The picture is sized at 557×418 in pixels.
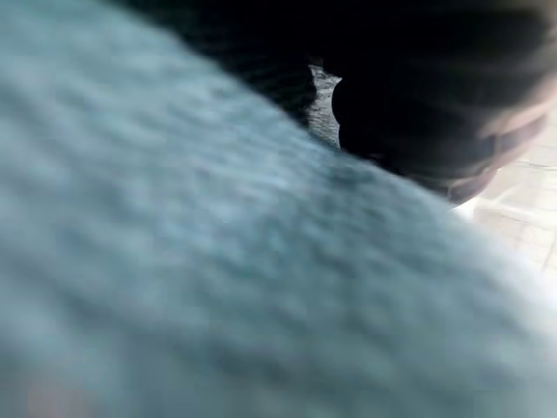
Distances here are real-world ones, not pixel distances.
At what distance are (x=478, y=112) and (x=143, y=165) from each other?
0.091 meters

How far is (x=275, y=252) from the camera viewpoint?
9.7 centimetres

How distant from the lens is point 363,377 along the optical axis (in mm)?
70

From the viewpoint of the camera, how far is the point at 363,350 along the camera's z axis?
77mm

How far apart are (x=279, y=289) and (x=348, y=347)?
0.087 feet

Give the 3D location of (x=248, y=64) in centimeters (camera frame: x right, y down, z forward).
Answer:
(-0.8, -3.7, 6.3)

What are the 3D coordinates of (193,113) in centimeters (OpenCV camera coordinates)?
(-2.3, -2.8, 6.8)

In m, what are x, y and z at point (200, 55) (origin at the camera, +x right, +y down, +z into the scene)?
(-0.020, -0.040, 0.064)

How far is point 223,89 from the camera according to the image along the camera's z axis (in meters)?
0.071

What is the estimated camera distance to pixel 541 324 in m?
0.037

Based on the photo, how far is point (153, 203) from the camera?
62 millimetres

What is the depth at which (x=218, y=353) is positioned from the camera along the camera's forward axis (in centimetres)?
6.1

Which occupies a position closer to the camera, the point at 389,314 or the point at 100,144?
the point at 100,144

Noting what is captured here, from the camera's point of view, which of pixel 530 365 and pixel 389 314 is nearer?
pixel 530 365

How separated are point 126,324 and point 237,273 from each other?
1.46 inches

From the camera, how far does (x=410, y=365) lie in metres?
0.070

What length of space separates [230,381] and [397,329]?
5.1 centimetres

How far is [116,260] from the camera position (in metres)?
0.055

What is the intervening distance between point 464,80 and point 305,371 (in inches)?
3.02

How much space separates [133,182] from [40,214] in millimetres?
17
